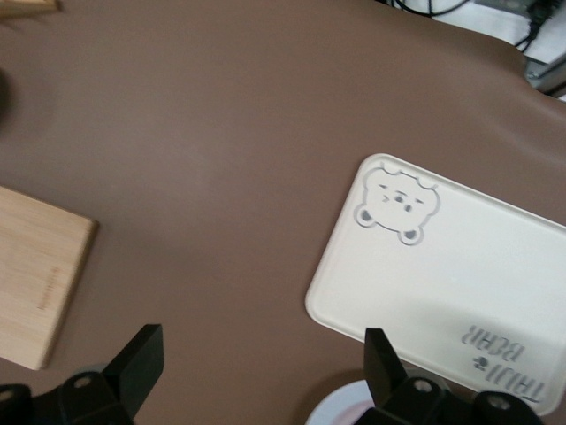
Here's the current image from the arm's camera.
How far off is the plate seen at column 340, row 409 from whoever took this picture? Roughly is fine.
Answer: Estimated at 47 centimetres.
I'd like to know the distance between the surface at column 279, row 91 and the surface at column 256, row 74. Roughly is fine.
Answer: roughly 4 centimetres
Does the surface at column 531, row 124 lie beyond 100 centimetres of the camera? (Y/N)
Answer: N
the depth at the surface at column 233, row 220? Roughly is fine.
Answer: 52 centimetres, roughly.
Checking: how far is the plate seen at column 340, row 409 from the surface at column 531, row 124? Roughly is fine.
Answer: 50 centimetres or so.
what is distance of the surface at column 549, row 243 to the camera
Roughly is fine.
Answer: It's roughly 49 centimetres from the lens.
